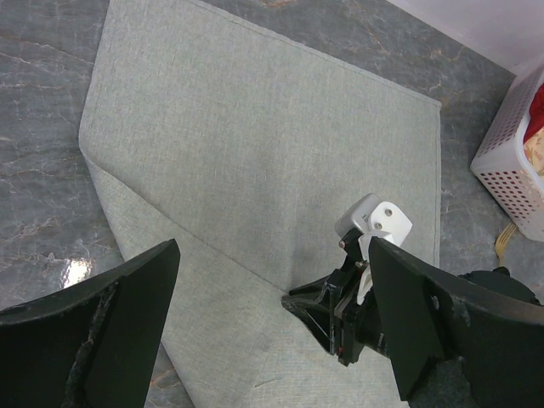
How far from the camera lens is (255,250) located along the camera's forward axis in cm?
38.2

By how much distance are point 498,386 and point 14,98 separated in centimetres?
39.8

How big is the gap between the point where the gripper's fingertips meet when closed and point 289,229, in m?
0.256

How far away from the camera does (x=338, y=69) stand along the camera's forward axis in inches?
18.76

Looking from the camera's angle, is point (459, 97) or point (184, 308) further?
point (459, 97)

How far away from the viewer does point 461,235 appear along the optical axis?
533 mm

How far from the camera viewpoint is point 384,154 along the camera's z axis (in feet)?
1.602

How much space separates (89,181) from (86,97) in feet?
0.284

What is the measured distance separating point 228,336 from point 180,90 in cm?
27.5

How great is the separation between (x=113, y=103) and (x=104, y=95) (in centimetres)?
1.1

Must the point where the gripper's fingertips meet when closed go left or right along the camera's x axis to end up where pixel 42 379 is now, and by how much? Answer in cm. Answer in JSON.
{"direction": "left", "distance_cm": 4.5}

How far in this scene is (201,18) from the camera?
399mm

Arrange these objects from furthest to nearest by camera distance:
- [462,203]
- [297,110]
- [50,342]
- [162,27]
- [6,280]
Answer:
[462,203] > [297,110] > [162,27] > [6,280] > [50,342]

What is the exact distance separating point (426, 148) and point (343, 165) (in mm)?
170

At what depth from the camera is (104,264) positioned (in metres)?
0.316

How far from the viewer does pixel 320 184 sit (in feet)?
1.419

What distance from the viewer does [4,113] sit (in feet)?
0.987

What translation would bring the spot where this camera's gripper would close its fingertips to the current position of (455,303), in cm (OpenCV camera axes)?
(4.4, 0.5, -7.0)

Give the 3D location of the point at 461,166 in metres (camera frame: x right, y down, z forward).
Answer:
(0.311, -0.066, 0.559)

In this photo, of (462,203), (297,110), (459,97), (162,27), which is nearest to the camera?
(162,27)

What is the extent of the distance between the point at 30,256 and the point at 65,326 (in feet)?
0.926

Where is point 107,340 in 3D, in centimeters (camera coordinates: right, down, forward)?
(-4.5, 3.6, 8.8)

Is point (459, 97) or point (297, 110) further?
point (459, 97)

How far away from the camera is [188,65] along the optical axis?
1.254ft

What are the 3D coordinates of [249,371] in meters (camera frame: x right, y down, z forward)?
(-0.030, 0.180, 0.358)

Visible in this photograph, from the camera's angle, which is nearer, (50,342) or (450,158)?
(50,342)

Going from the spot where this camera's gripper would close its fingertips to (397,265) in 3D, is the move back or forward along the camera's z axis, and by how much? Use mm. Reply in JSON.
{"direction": "back", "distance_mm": 34}
